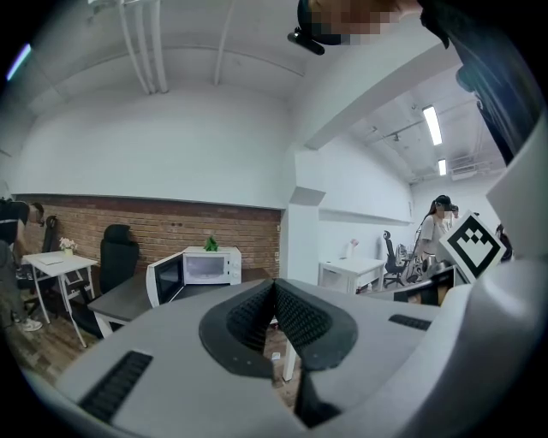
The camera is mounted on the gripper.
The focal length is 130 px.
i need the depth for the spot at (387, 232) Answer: The spot at (387, 232) sits about 217 centimeters away.
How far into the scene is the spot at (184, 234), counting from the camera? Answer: 110 centimeters, roughly.
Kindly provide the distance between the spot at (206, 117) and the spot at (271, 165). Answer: About 93 centimeters.
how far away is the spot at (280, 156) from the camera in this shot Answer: Close to 144 centimeters.
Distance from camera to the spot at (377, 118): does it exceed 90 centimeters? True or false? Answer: True.
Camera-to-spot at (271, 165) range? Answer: Roughly 139 centimeters from the viewpoint.
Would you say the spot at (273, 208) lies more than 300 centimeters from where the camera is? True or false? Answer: False.
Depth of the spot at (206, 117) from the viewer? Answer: Roughly 113 centimeters.
